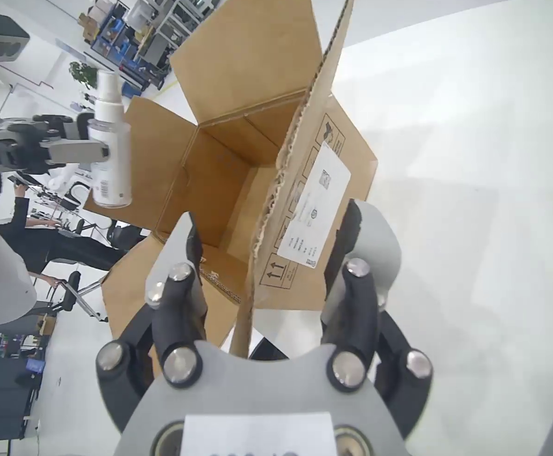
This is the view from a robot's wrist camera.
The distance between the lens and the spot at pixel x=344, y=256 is 0.09 metres.
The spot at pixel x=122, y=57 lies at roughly 4.16 metres from the camera.
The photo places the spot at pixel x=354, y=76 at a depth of 0.41 metres.
